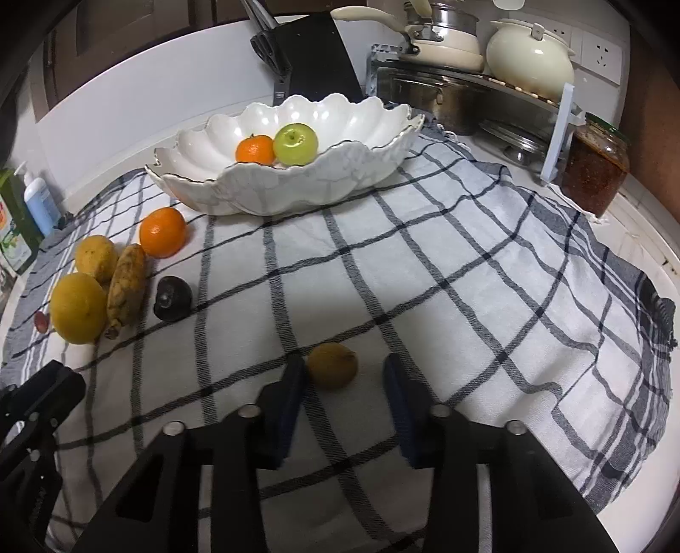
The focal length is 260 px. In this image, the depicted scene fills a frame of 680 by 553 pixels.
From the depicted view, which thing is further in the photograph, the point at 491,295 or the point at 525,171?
the point at 525,171

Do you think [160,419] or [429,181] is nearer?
[160,419]

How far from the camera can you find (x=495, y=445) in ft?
0.197

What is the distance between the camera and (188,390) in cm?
12.0

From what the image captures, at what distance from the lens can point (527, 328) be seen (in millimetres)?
141

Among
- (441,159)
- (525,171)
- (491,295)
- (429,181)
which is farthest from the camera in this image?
(525,171)

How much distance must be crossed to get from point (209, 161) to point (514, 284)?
355mm

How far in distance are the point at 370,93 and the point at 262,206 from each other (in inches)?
18.17

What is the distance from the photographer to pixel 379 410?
116 mm

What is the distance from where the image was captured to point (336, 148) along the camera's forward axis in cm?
13.9

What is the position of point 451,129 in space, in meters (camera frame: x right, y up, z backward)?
(0.201, 0.303, -0.391)

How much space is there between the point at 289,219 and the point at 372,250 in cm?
7.8

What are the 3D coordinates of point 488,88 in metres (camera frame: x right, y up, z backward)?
(0.282, 0.397, -0.334)

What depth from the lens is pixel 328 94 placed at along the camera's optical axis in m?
0.363

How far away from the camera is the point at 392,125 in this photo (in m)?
0.261

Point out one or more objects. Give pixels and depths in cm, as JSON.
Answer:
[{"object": "small brownish-yellow fruit", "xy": [332, 366], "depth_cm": 11.5}, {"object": "checked cloth", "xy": [425, 277], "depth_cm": 17.0}]

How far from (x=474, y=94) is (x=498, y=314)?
1.464 feet

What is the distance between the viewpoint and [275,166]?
0.888 feet
